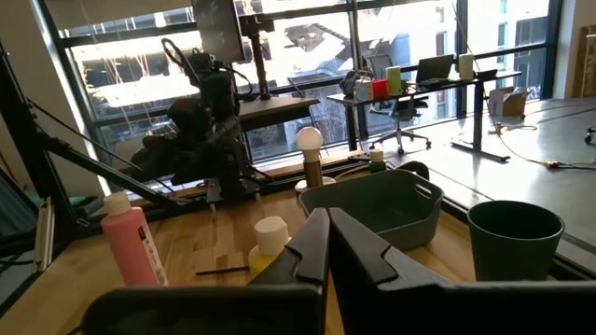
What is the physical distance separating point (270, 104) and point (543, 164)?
8.341 ft

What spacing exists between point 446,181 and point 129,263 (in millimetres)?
2541

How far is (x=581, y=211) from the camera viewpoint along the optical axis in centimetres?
181.7

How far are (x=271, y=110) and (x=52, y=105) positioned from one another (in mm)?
2940

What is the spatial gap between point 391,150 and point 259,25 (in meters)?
2.44

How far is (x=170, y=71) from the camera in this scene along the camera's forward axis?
3.29 meters

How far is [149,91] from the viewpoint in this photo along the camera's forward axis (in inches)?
130.62

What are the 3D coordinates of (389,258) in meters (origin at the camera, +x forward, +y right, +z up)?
(0.068, 0.021, -0.020)

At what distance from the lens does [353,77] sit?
2631 millimetres

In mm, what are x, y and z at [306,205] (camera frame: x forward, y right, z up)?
(511, 15, -64)

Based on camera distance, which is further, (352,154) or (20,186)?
(20,186)

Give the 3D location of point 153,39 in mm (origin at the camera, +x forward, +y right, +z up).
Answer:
(3185, -1525, 1349)

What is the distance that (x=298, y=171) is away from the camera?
2.675 ft

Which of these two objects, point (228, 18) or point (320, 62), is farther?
point (320, 62)

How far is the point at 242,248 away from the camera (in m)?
0.53

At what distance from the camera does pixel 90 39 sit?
3084 mm

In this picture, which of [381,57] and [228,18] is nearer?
[228,18]

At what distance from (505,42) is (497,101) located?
998 millimetres

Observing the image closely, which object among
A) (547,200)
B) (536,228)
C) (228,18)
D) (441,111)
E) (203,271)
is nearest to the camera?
(536,228)

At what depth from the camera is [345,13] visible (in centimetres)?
342.7

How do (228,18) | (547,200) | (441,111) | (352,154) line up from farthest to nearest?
(441,111)
(547,200)
(228,18)
(352,154)

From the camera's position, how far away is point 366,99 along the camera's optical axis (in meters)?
2.36

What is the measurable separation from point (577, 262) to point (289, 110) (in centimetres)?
98.0
